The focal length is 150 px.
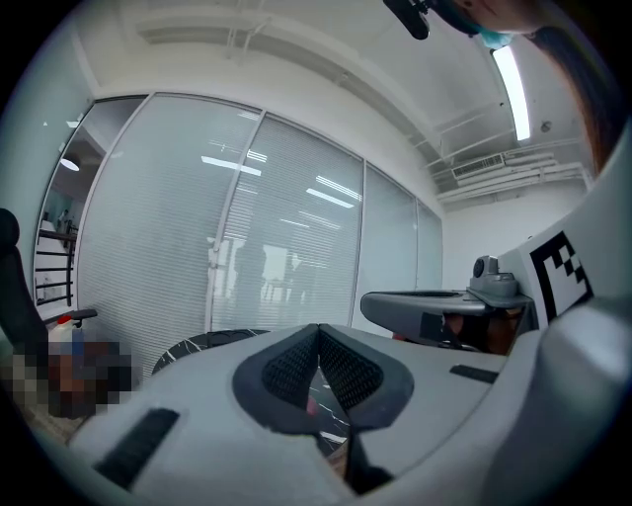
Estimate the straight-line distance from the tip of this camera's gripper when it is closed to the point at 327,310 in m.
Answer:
1.073

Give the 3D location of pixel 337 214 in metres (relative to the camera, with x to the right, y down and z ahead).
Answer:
(0.170, -0.300, 1.196)

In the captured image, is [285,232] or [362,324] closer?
[285,232]

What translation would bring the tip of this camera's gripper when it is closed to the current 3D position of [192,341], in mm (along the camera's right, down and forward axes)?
(-627, 396, 432)

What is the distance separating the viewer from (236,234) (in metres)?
0.842

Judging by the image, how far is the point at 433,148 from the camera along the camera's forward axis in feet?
6.431

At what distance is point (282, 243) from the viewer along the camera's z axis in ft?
3.207

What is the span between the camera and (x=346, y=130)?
4.360 feet

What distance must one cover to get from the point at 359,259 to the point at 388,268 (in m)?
0.432

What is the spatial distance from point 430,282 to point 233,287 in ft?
8.258

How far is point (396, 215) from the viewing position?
158.6 centimetres

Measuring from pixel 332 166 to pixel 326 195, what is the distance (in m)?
0.309

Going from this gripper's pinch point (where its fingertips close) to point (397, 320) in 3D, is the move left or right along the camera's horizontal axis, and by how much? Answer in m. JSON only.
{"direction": "right", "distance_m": 0.057}

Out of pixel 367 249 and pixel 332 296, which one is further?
pixel 367 249

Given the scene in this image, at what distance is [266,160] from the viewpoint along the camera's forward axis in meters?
0.946

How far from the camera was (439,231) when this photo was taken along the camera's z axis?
2.258 meters

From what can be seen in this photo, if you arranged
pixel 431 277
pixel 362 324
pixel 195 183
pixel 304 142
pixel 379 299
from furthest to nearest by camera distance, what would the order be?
pixel 431 277 > pixel 362 324 > pixel 304 142 > pixel 195 183 > pixel 379 299

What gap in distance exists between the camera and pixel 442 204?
246.9 cm

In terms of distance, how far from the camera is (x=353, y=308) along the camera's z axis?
1208mm

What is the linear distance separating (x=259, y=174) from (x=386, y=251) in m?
1.348

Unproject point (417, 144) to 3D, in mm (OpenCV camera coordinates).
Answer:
(1788, -1896, 2003)

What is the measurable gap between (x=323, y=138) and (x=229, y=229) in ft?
3.764

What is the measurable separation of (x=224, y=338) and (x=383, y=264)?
1.412m

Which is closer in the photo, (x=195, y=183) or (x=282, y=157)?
(x=195, y=183)

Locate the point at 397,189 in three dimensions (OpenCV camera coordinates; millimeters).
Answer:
(1021, -784, 1662)

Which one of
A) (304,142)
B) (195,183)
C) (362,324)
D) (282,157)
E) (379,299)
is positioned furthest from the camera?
(362,324)

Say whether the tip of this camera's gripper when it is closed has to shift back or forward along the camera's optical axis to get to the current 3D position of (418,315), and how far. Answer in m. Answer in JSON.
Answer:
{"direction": "back", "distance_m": 0.020}
